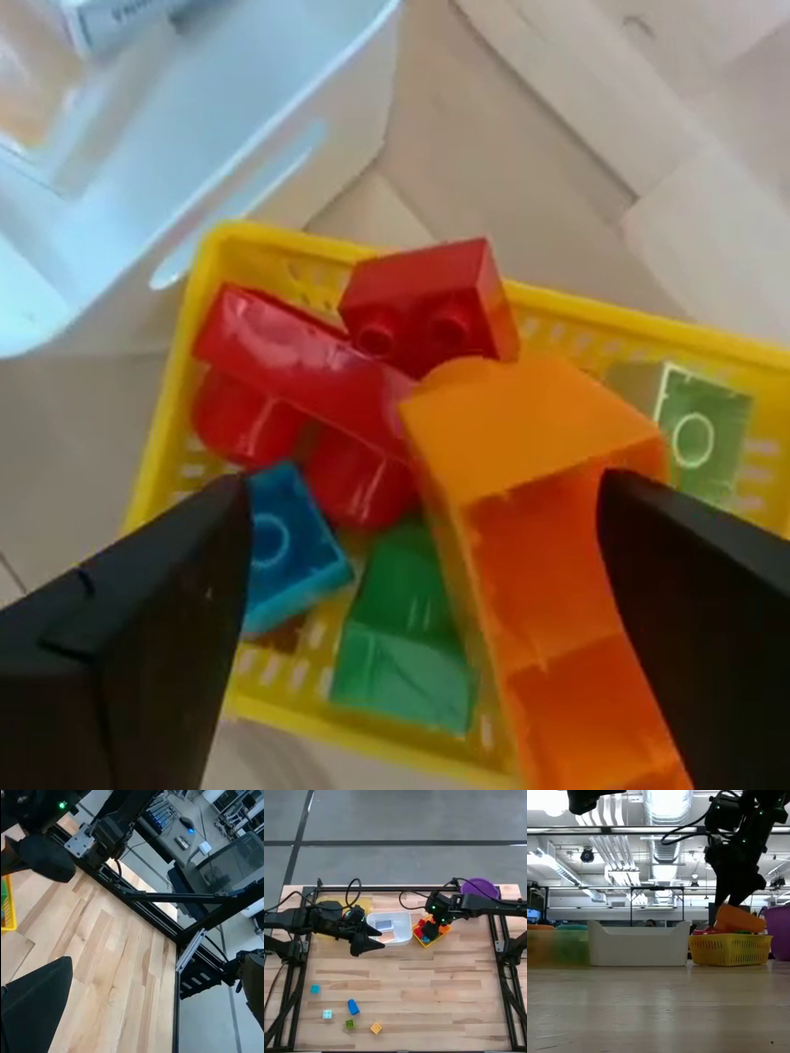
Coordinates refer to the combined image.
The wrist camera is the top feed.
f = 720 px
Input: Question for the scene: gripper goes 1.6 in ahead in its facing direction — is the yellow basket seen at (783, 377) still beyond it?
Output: yes
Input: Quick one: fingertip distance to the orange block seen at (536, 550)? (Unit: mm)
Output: The orange block seen at (536, 550) lies roughly 15 mm from the fingertips.
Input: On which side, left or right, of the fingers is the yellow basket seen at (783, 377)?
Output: From the hand's current position, the yellow basket seen at (783, 377) is to the right.
